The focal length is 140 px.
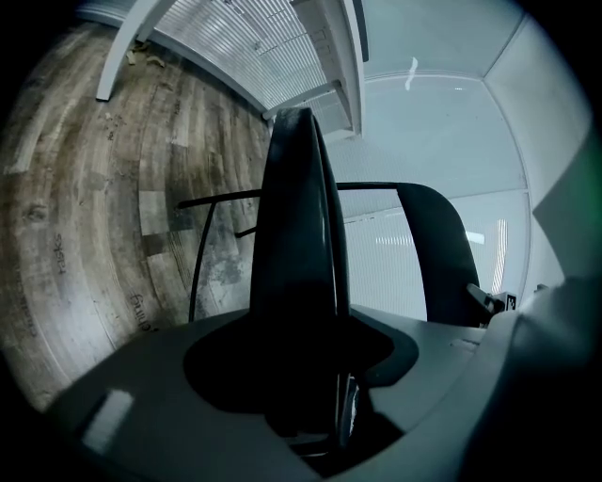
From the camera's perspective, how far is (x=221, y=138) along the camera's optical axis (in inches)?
25.09

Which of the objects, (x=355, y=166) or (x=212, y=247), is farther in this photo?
(x=355, y=166)

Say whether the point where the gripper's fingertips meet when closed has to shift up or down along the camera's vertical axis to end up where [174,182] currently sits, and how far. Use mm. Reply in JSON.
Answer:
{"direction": "up", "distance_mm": 271}

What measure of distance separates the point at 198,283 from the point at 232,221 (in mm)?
335

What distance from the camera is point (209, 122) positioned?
1.822 ft

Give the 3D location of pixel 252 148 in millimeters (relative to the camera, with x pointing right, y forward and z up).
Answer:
(-332, 886, 651)

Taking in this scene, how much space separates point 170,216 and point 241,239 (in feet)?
1.162

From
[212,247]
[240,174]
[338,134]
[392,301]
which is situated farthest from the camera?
[392,301]

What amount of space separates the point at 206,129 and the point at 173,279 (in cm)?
72.3

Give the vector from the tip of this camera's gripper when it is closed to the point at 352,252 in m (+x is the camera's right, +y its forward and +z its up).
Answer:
(0.410, 0.957, -0.054)

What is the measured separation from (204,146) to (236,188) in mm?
275

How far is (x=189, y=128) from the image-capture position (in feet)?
1.495

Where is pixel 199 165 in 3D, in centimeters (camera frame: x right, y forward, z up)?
(-44.6, 51.8, 33.3)

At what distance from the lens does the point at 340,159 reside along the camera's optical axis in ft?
3.263

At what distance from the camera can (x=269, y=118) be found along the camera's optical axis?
3.559ft

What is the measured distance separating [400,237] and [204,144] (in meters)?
1.340

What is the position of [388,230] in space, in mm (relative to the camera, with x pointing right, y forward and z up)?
(661, 938, 65)

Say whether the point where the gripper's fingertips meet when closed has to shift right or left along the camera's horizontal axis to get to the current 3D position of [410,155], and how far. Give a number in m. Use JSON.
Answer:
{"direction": "right", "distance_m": 0.810}

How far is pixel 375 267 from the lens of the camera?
1010 millimetres

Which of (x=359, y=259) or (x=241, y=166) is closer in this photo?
(x=241, y=166)

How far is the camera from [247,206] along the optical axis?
30.96 inches

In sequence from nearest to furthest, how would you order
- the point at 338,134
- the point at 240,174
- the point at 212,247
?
the point at 212,247 < the point at 240,174 < the point at 338,134

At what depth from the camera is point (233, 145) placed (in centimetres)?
72.1

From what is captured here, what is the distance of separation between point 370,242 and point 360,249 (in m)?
0.092

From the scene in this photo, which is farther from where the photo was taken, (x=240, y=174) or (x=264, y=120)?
(x=264, y=120)

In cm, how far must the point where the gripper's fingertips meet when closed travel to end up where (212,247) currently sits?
57.6

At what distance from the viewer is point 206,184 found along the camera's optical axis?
1.802ft
